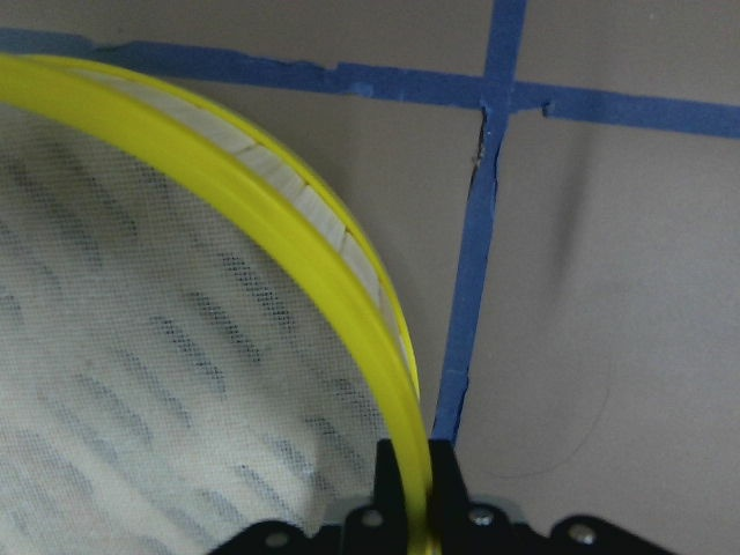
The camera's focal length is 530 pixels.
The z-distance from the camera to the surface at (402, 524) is 11.2 cm.
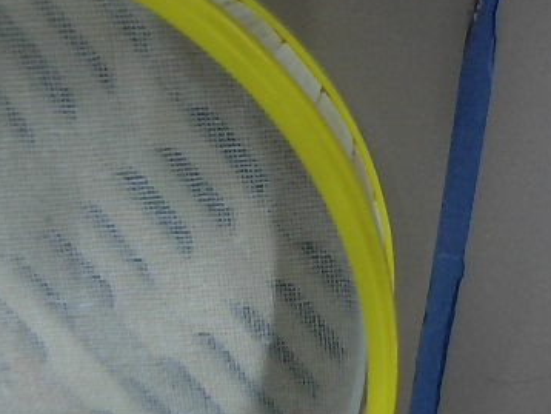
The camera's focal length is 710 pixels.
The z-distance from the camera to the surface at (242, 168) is 19.9 cm.
